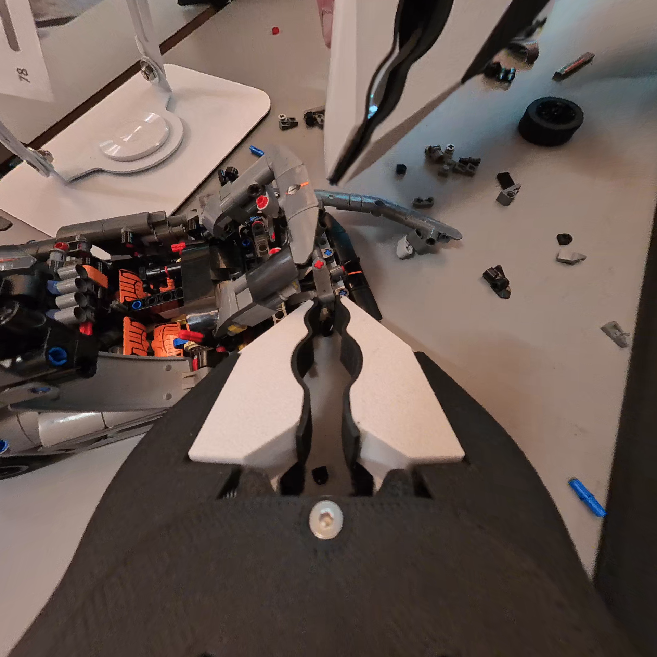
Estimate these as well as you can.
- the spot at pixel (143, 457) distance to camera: 6.3cm.
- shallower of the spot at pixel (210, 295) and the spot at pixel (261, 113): The spot at pixel (210, 295).
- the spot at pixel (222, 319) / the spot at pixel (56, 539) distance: 14.7cm.
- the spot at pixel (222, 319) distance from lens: 12.6cm.
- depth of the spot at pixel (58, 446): 12.3cm.
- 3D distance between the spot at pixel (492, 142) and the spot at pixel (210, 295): 26.4cm.
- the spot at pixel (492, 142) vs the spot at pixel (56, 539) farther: The spot at pixel (492, 142).
